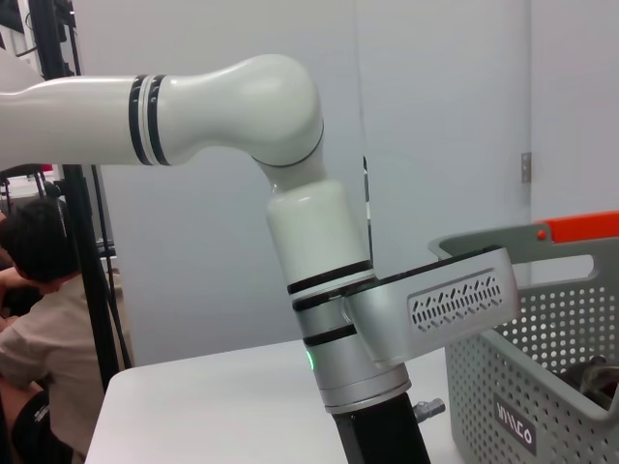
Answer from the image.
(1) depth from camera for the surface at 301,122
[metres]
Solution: 0.366m
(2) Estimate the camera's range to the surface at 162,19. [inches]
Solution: 31.7in
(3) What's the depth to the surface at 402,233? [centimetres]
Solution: 91.7cm
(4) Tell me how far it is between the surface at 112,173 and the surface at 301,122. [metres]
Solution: 0.567m
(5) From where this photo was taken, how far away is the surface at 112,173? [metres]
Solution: 0.856m
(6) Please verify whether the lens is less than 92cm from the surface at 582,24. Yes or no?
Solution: yes
